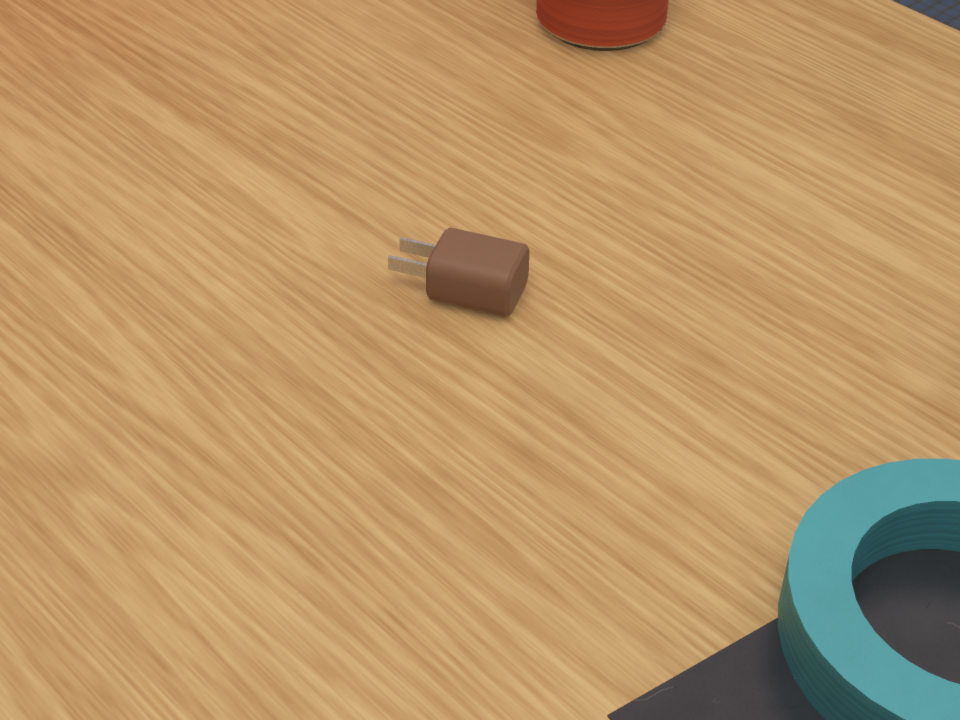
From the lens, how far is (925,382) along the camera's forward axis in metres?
0.594

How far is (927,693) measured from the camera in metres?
0.457

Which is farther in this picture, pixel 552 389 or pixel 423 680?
pixel 552 389

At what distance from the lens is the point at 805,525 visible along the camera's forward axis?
19.91 inches

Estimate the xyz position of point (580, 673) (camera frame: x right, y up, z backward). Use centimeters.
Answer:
(3.2, -9.9, -49.1)

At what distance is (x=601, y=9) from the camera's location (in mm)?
752

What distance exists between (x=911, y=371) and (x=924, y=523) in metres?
0.094

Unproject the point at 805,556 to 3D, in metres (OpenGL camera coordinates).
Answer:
(0.104, -0.062, -0.496)

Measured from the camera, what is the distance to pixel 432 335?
2.003 feet

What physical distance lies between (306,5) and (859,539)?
438 mm

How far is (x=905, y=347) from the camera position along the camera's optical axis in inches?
23.99

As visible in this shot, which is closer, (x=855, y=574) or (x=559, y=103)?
(x=855, y=574)

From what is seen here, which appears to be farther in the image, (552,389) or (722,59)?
(722,59)

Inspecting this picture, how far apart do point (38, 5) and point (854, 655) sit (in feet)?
1.783

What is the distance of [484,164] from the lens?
69.7cm

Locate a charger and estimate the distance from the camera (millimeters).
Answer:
[469, 270], 607 millimeters

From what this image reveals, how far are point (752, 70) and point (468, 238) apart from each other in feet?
0.712

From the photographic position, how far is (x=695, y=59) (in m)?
0.767
